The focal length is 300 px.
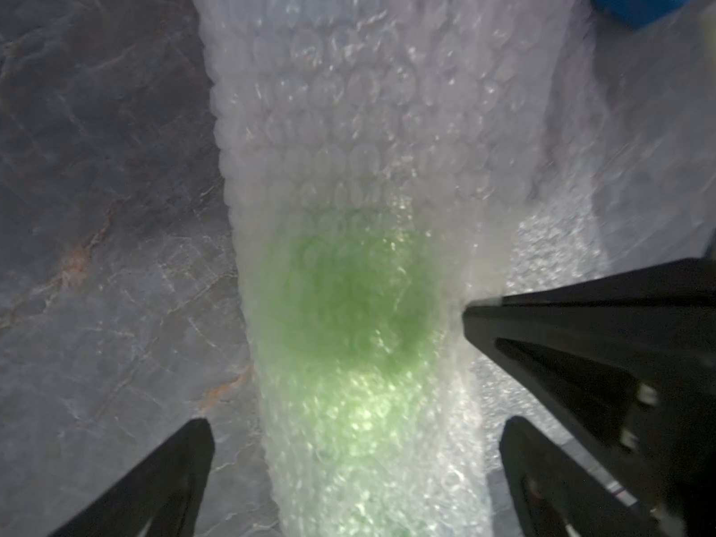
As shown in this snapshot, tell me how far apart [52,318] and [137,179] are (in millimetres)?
82

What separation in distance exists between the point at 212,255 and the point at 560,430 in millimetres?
302

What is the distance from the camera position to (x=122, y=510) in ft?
0.199

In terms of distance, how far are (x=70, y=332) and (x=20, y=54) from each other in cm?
12.4

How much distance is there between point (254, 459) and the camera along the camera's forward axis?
7.78 inches

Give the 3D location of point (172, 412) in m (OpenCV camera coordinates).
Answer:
(-0.112, 0.081, 0.178)

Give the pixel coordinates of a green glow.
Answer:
(349, 303)

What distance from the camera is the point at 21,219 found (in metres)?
0.140

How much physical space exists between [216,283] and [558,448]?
6.42 inches

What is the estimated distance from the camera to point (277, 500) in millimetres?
208

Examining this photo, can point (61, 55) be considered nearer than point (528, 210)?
Yes

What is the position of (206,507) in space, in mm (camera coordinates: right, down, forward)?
(-100, 147, 196)

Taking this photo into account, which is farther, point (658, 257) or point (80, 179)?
point (658, 257)

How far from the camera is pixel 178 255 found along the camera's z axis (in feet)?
0.526

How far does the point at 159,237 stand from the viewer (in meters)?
0.156

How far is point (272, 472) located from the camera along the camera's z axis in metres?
0.202

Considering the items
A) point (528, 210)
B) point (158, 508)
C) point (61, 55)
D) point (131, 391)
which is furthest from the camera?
point (528, 210)

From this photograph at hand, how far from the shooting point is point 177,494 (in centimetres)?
8.1
